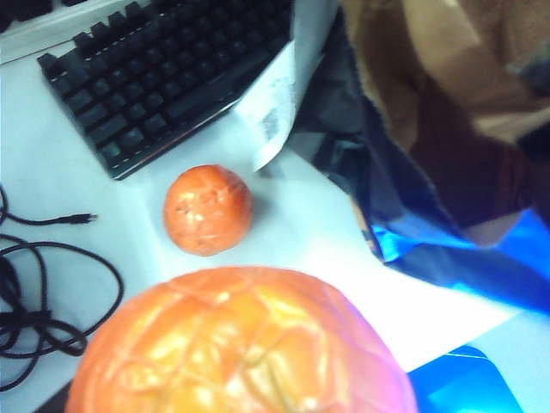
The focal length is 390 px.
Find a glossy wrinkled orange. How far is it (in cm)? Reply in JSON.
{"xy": [209, 201], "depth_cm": 31.0}
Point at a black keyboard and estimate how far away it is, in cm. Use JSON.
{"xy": [155, 73], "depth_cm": 37.5}
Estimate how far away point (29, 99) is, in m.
0.407
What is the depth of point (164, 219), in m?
0.324
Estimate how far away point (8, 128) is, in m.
0.399
